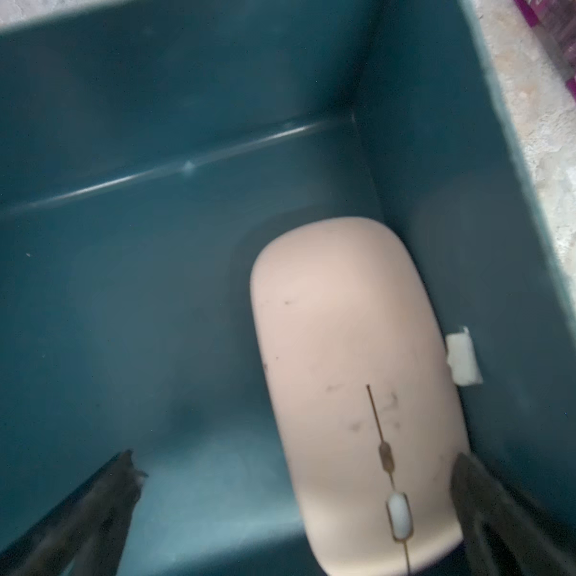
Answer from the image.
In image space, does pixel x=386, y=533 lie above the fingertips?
No.
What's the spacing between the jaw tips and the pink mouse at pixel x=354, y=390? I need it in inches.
About 1.1 in.
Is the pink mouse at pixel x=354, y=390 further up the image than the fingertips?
Yes.
